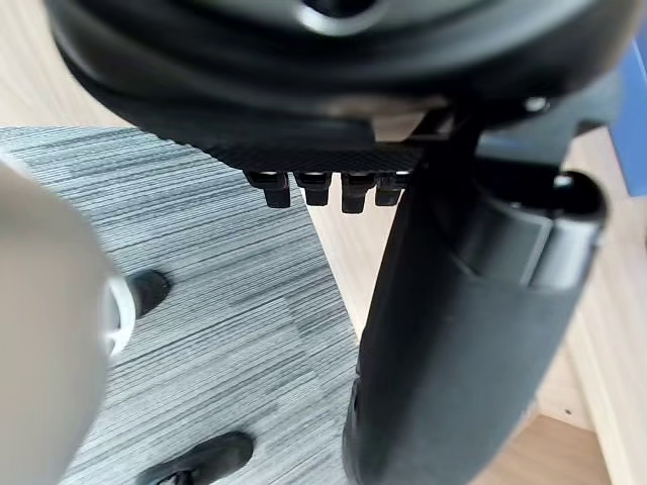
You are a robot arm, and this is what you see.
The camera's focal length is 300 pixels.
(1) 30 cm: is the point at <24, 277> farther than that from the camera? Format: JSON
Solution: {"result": false}
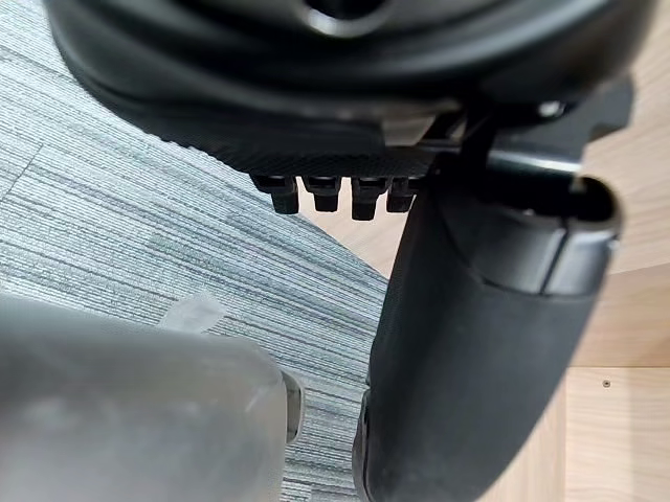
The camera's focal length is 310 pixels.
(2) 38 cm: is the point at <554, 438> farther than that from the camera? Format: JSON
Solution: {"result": true}
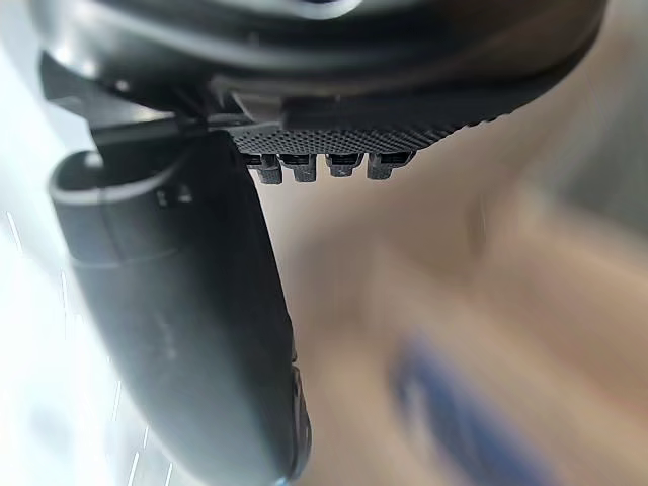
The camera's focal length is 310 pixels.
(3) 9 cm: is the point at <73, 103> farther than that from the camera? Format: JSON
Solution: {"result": false}
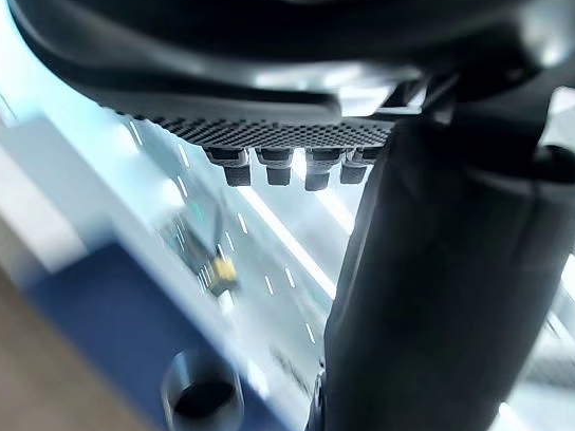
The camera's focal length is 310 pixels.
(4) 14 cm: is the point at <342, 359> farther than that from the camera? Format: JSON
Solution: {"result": false}
